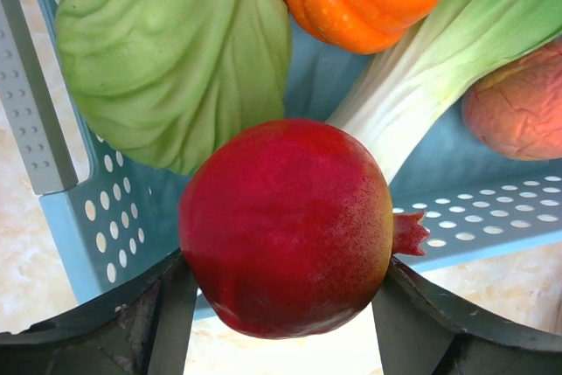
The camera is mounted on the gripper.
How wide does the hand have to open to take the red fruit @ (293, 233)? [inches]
Around 2.7 in.
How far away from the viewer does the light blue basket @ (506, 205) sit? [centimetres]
Around 20.9 cm.
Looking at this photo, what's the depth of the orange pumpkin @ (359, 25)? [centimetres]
Around 14.5 cm.
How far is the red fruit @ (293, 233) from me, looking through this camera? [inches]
Around 4.1 in.
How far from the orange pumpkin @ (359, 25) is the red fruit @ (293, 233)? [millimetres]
Around 92 mm.
